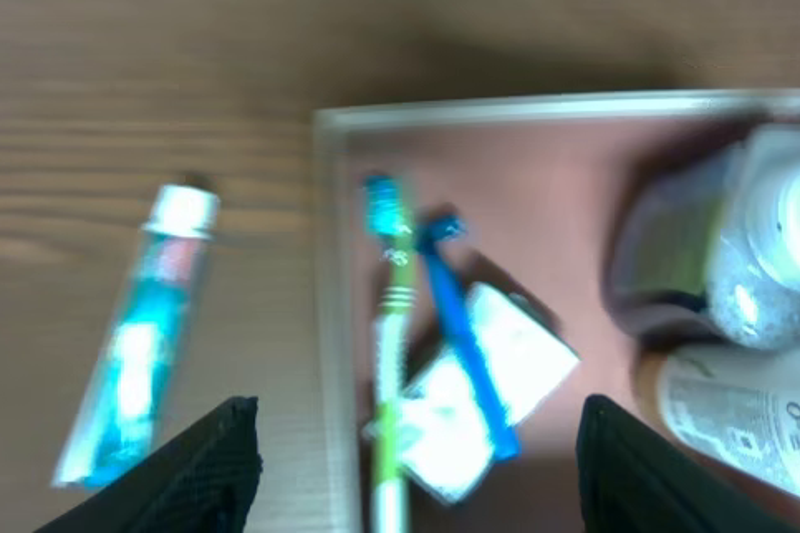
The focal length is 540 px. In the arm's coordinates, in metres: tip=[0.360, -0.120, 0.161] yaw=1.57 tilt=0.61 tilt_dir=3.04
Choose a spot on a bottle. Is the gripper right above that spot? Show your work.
Bottle: pixel (769, 232)
Where the gripper would land: (378, 362)
Gap right in the picture: about 0.119 m
Gap up in the picture: about 0.047 m
Picture right, in the arm's axes = (cos(yaw), sin(yaw)) = (cos(1.57), sin(1.57)) = (0.001, 1.000)
Picture up, in the arm's axes = (-sin(yaw), cos(yaw)) = (-1.000, 0.001)
Move = gap right * picture right + gap up * picture up = 0.119 * (0.001, 1.000) + 0.047 * (-1.000, 0.001) = (-0.047, 0.119) m
Goal = tip + move = (0.360, -0.120) + (-0.047, 0.119) = (0.313, -0.001) m
Length of the move = sqrt((-0.047)^2 + 0.119^2) = 0.128 m
Lined up (within 0.02 m)? 0.128 >= 0.02, so no
